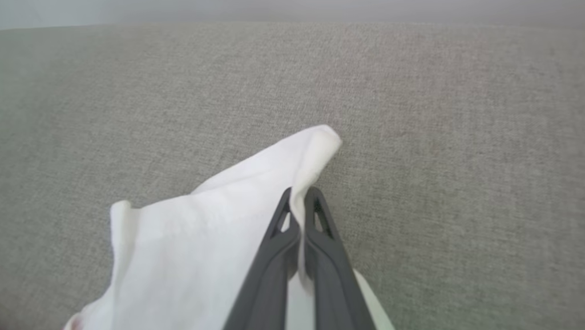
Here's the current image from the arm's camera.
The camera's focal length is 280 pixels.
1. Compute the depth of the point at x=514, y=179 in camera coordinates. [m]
~0.135 meters
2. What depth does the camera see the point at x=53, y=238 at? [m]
~0.181 meters
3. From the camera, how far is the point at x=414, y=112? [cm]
~16.0 centimeters
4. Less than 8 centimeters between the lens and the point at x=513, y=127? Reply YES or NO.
NO
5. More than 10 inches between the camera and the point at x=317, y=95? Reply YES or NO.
NO
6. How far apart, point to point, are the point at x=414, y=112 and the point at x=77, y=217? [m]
~0.219 meters
